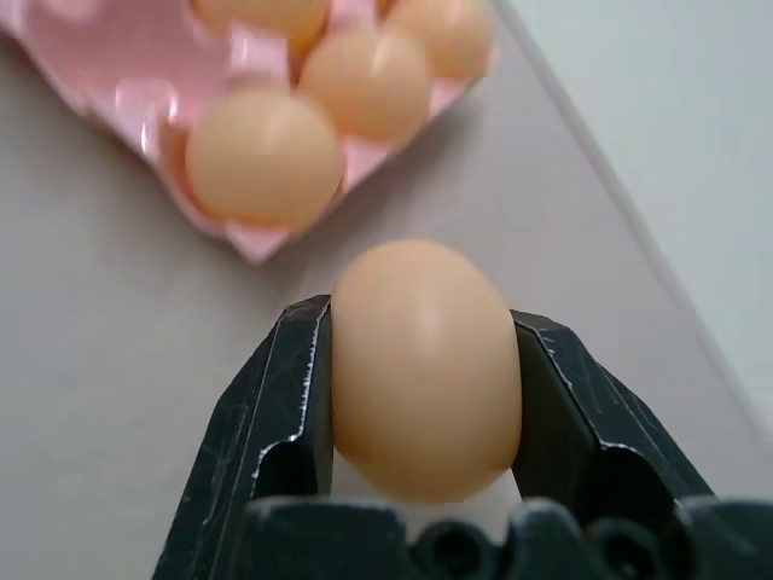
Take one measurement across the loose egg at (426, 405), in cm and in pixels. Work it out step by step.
Real size ≈ 4.8 cm
Opposite edges: (426, 241), (426, 503)
Size in the image = 503 - 241 = 262 px
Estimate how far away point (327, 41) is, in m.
0.15
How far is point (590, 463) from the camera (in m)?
0.06
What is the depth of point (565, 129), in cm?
23.8
